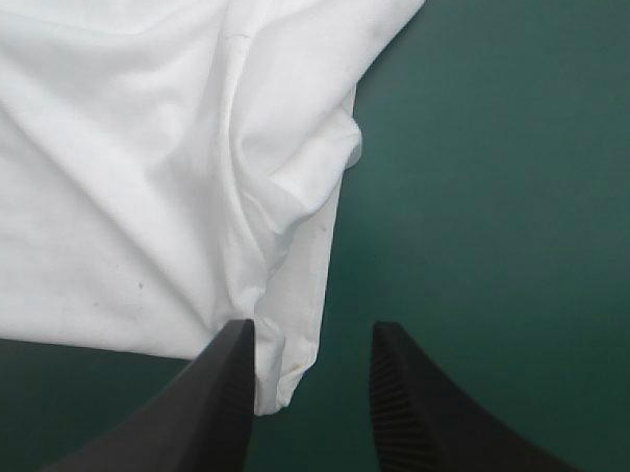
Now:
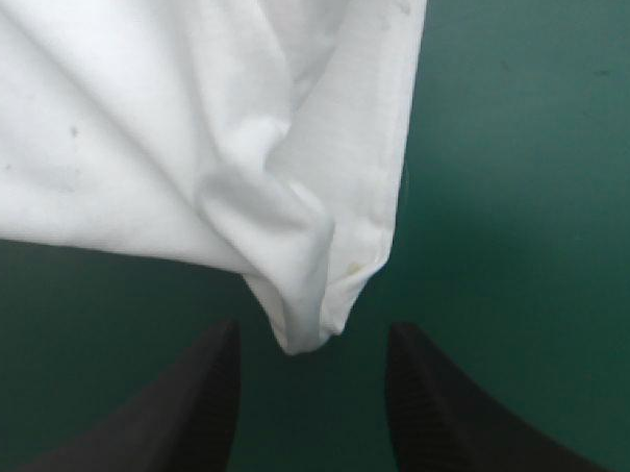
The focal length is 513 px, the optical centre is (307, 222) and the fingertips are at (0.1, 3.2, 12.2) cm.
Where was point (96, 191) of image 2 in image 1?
[150, 319]
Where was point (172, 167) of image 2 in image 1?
[199, 307]
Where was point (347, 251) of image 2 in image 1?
[292, 356]
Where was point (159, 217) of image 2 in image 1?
[187, 335]
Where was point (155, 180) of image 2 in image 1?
[187, 314]
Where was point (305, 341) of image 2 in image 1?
[267, 407]
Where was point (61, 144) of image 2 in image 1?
[132, 292]
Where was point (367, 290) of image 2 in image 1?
[303, 380]
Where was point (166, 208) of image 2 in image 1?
[191, 330]
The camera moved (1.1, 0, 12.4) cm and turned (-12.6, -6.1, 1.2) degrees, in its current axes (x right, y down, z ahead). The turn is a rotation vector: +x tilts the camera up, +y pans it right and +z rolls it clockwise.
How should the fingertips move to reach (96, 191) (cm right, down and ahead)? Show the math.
Same point in image 1: (150, 319)
Lens distortion: small
Corrected for the turn = (150, 319) rotated by (12.6, 6.1, -1.2) degrees = (211, 207)
Parallax in x = 211 - 96 = 115 px
Pixels from centre = 211 - 307 = -96 px
Depth = (focal length × move right - pixels from centre × move ahead) / parallax = (513 × 1.1 - (-96) × 12.4) / 115 = (564.3 - (-1190.4)) / 115 = 1754.7 / 115 = 15.3 cm
Right of the camera = (x - centre x) × depth / focal length = (96 - 307) × 15.3 / 513 = -6.3 cm
Down from the camera = (y - centre y) × depth / focal length = (191 - 222) × 15.3 / 513 = -0.9 cm
From the fingertips = (right, down, depth) - fingertips = (-6.3, -0.9, 15.3) - (0.1, 3.2, 12.2) = (-6.4, -4.1, 3.1) cm
Would closing now pinch that exact spot? no
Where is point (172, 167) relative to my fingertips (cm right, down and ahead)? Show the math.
Same point in image 1: (199, 307)
Lens distortion: small
Corrected for the turn = (199, 307) rotated by (12.6, 6.1, -1.2) degrees = (257, 194)
Parallax in x = 257 - 172 = 85 px
Pixels from centre = 257 - 307 = -50 px
Depth = (focal length × move right - pixels from centre × move ahead) / parallax = (513 × 1.1 - (-50) × 12.4) / 85 = (564.3 - (-620)) / 85 = 1184.3 / 85 = 13.9 cm
Right of the camera = (x - centre x) × depth / focal length = (172 - 307) × 13.9 / 513 = -3.7 cm
Down from the camera = (y - centre y) × depth / focal length = (167 - 222) × 13.9 / 513 = -1.5 cm
From the fingertips = (right, down, depth) - fingertips = (-3.7, -1.5, 13.9) - (0.1, 3.2, 12.2) = (-3.8, -4.7, 1.7) cm
Would closing now pinch that exact spot? no
